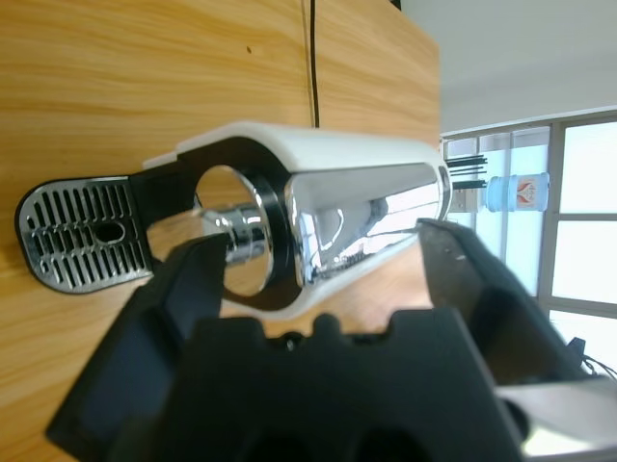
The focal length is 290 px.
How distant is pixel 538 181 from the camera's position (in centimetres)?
196.8

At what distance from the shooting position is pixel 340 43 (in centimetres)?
47.0

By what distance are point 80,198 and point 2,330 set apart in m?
0.109

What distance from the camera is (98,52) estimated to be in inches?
8.95

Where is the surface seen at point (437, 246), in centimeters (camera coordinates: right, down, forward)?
(4.6, -0.1, 10.8)

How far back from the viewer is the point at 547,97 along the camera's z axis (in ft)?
5.405

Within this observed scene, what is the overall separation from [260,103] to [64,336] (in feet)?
1.030

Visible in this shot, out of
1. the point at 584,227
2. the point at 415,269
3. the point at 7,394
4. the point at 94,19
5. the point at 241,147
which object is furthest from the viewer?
the point at 584,227

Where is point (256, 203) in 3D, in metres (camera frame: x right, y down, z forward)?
(-0.027, -0.022, 0.133)

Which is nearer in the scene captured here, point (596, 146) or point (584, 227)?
point (596, 146)

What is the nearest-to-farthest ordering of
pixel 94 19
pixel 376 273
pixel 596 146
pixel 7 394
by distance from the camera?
pixel 7 394 → pixel 94 19 → pixel 376 273 → pixel 596 146

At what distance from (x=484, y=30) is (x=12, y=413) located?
7.838 ft

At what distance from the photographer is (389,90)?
2.021 feet

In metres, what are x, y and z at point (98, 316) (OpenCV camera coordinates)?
(-0.185, 0.057, 0.244)

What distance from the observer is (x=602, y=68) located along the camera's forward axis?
146.6cm

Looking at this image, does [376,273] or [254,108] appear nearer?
[254,108]

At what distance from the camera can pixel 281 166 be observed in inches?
5.30

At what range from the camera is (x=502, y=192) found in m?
2.119

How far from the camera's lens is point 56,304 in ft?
0.726

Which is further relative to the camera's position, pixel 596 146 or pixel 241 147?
pixel 596 146

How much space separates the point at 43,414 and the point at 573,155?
2775 mm

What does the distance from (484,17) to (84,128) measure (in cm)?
224.1

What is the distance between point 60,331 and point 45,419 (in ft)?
0.232
